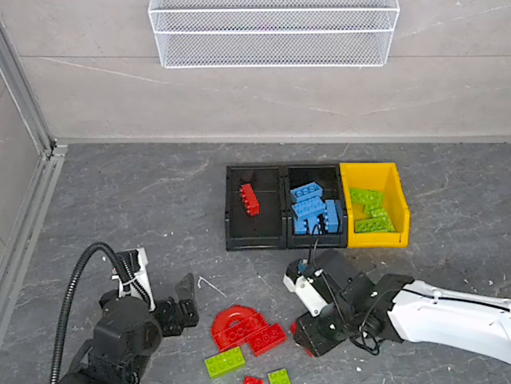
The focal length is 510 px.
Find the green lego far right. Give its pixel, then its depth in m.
(368, 201), 1.094 m
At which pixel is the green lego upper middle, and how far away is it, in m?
(376, 221), 1.055 m
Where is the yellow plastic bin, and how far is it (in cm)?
(376, 203), 110.6 cm
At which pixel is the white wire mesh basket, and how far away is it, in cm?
(188, 29), 95.6 cm
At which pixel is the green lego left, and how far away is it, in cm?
(227, 362), 87.4 cm
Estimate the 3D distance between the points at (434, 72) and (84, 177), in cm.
82.2
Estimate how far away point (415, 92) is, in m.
1.162
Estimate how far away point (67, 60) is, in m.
1.093
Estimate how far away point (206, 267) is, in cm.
101.3
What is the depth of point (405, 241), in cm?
101.1
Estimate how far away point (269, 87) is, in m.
1.144
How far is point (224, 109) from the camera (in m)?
1.198
